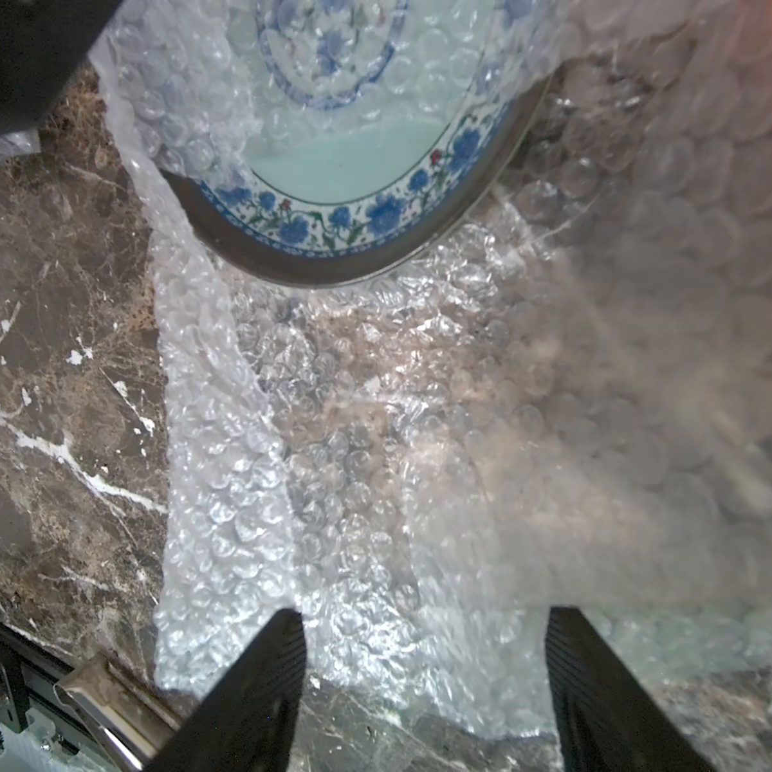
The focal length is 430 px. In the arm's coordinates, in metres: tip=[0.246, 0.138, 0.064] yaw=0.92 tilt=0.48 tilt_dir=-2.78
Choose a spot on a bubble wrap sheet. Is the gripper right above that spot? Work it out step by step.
Bubble wrap sheet: at (686, 392)
Going straight down, the gripper lands at: (494, 508)
Gap right in the picture: about 0.051 m
Gap up in the picture: about 0.042 m
Picture right, in the arm's axes = (cos(yaw), sin(yaw)) = (cos(0.92), sin(0.92)) = (0.606, 0.796)
Picture up, in the arm's axes = (-sin(yaw), cos(yaw)) = (-0.796, 0.606)
Move = gap right * picture right + gap up * picture up = 0.051 * (0.606, 0.796) + 0.042 * (-0.796, 0.606) = (-0.003, 0.066) m
Target = tip + move = (0.246, 0.138) + (-0.003, 0.066) = (0.243, 0.204) m
Length of the move = sqrt((-0.003)^2 + 0.066^2) = 0.066 m
Lined up (within 0.02 m)? 0.066 >= 0.02, so no
